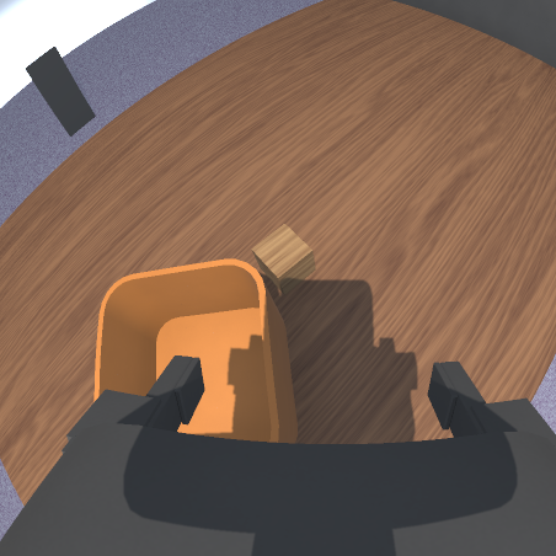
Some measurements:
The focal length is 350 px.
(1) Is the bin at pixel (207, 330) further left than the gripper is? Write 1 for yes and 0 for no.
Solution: 1
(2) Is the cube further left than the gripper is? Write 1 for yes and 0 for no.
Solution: 1
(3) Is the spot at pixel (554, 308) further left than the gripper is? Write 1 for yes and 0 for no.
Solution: 0
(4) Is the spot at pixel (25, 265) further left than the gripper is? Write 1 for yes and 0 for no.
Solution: 1
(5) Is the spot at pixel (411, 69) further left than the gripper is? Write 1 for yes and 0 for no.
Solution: 0
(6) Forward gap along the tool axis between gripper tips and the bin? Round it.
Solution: 0.13 meters
